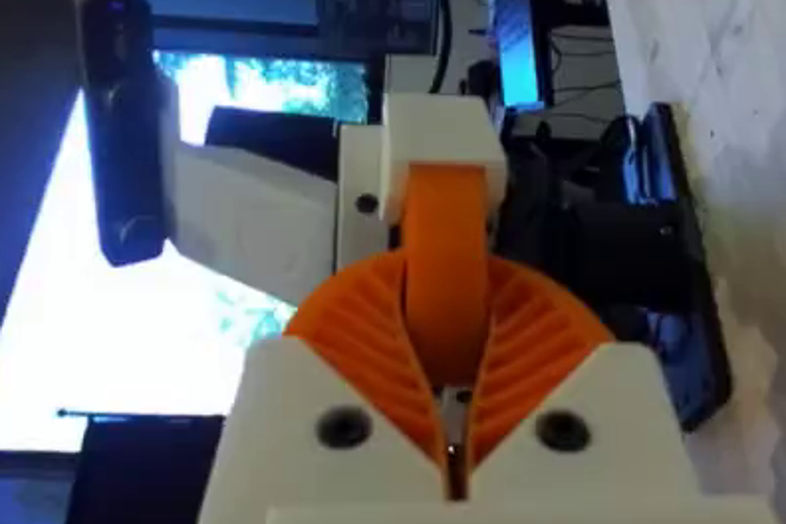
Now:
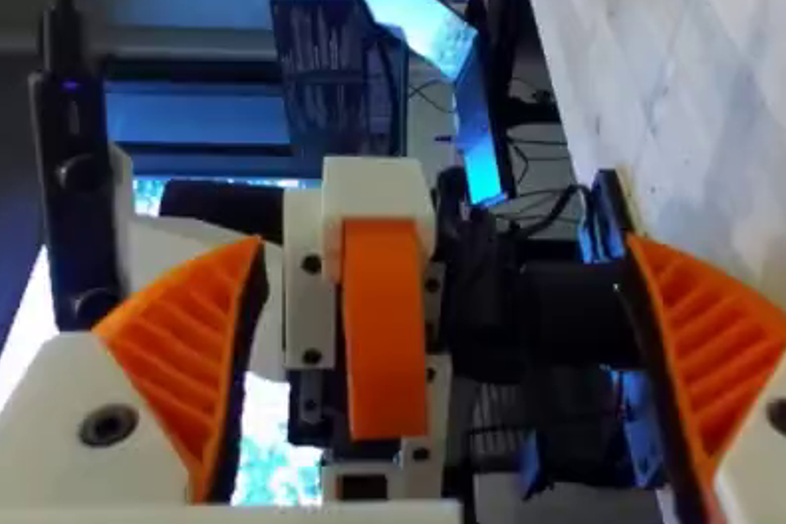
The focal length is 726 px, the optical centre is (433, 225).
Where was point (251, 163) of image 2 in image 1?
[277, 43]
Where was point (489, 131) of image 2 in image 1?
[529, 33]
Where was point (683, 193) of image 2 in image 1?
[746, 143]
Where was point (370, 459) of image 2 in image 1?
hidden
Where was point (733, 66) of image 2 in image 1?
out of view
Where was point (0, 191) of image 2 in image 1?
[26, 59]
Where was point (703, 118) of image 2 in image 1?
[778, 65]
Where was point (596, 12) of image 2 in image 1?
out of view
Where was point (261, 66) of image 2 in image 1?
out of view
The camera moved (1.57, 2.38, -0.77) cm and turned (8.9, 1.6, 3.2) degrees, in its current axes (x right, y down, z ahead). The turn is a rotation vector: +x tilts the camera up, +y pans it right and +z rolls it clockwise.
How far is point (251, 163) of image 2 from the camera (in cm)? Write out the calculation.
Match in image 1: (277, 43)
Lens distortion: small
Without the rotation = (277, 43) rotated by (-8.9, -1.6, -3.2) degrees = (253, 168)
Disparity in y = 168 - 163 = 5 px, too small to triangulate
Depth ≈ 454.5 cm
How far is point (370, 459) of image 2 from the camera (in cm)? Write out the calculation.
Match in image 1: hidden, so can't triangulate
Depth ≈ 30.2 cm
